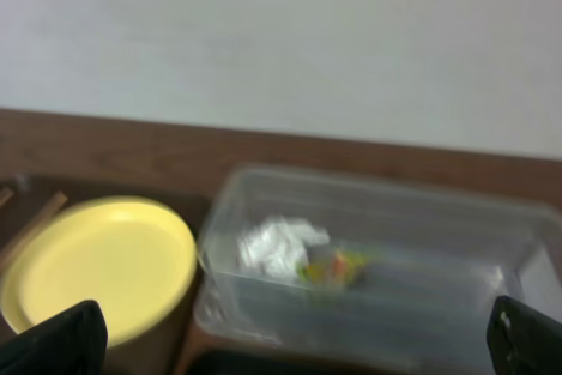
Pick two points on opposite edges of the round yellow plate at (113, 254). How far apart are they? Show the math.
Physical size ≈ 18.4 cm
Edge pixels: (16, 256), (190, 281)
Size in the image = √((190 - 16)² + (281 - 256)²) = 176 px
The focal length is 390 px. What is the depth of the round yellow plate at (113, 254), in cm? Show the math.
Depth = focal length × physical size / size in the image = 390 × 18.4 / 176 = 40.8 cm
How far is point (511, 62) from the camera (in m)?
0.511
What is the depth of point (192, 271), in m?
0.403
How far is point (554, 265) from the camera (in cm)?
34.2
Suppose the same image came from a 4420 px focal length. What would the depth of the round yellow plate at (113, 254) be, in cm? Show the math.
Depth = focal length × physical size / size in the image = 4420 × 18.4 / 176 = 462.1 cm
